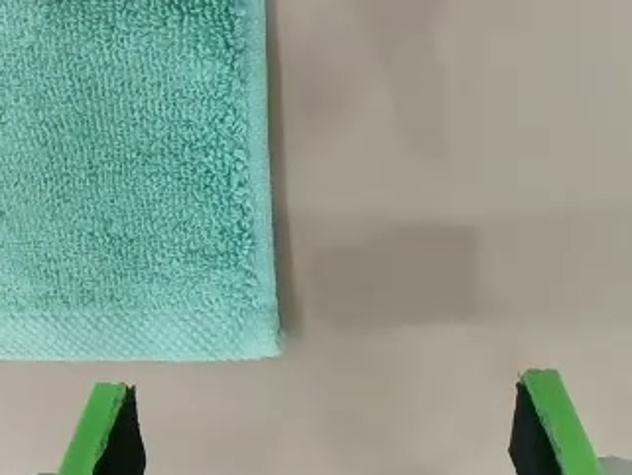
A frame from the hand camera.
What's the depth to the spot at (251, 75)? Roughly 16.9 cm.
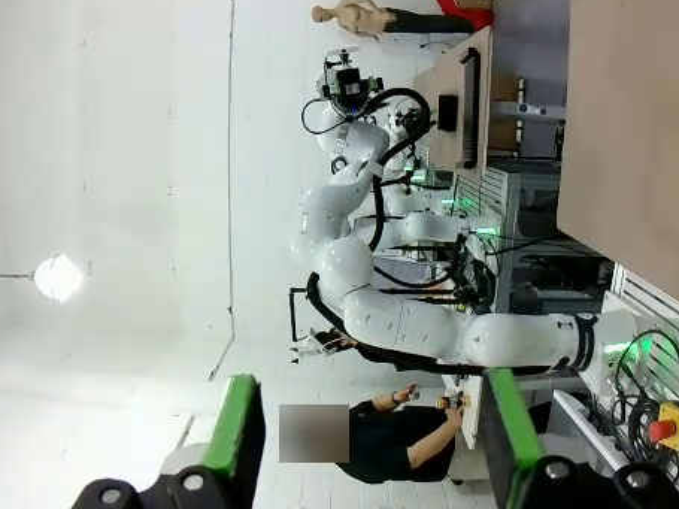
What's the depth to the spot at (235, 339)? Roughly 444.2 cm.
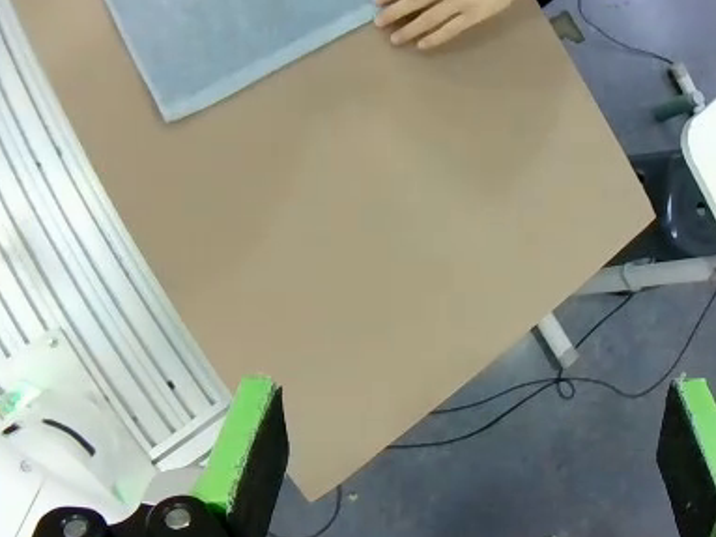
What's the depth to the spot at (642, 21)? Roughly 206.6 cm.
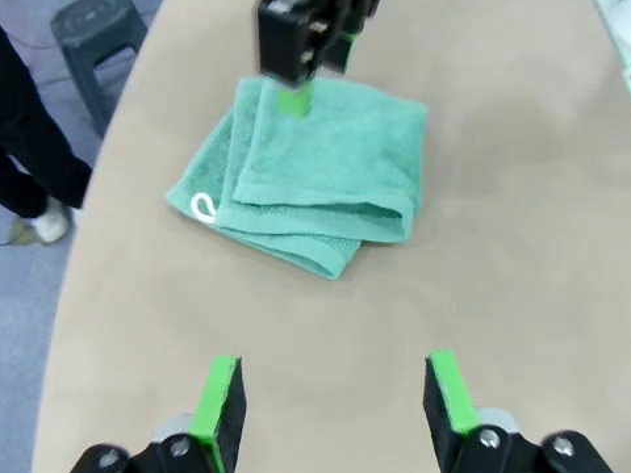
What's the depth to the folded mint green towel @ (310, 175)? Roughly 40.6 cm.
